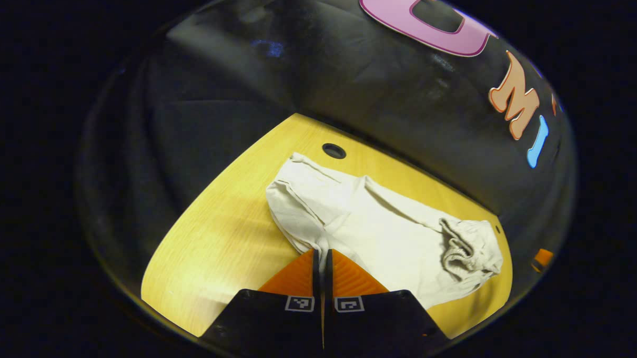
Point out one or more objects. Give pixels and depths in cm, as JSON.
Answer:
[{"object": "yellow wooden table", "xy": [225, 251], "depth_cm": 12.4}]

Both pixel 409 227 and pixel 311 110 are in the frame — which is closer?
pixel 409 227

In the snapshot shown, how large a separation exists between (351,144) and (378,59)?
0.761ft

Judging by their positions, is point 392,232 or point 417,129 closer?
point 392,232

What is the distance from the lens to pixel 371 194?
0.794 ft

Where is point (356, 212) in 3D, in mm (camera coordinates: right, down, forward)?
(49, 49, 207)

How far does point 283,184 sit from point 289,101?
0.290 metres

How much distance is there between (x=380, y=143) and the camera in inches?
15.69

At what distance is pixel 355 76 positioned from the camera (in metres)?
0.283

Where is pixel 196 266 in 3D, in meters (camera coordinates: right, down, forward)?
(-0.109, 0.087, 0.100)

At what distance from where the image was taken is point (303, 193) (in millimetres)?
195

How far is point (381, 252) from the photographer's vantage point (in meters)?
0.173

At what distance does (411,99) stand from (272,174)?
335 millimetres

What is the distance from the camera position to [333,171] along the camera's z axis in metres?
0.253

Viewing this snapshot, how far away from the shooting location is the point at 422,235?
21.1 centimetres

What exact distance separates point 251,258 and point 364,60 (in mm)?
403

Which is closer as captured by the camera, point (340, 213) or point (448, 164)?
point (340, 213)

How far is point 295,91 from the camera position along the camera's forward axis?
1.108ft
